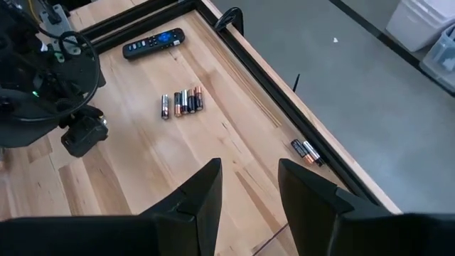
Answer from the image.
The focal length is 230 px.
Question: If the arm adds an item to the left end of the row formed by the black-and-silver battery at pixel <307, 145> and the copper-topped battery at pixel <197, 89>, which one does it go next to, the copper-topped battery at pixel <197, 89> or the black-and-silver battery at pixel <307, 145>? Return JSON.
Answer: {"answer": "the copper-topped battery"}

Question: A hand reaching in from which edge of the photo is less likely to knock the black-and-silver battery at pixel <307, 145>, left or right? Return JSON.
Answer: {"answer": "left"}

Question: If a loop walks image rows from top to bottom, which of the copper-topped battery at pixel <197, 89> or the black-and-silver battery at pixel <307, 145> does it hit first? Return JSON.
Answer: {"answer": "the copper-topped battery"}

